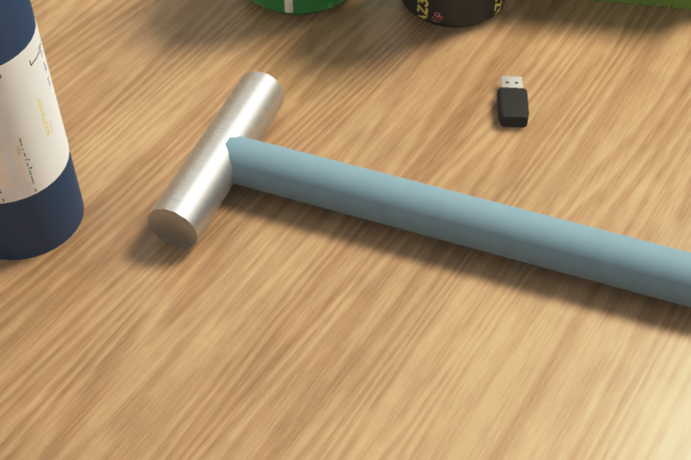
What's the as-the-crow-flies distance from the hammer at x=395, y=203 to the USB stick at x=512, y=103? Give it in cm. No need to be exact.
Around 11 centimeters.

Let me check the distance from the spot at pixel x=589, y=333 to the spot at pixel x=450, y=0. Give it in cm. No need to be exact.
~23 centimeters

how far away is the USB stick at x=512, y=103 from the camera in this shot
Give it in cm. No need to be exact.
59 centimeters or so.

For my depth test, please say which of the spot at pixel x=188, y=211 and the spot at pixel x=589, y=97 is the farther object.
The spot at pixel x=589, y=97 is the farther one.

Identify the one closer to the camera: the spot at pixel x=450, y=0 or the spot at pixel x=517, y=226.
The spot at pixel x=517, y=226, I think.

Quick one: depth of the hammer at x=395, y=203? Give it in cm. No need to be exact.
Its depth is about 52 centimeters.

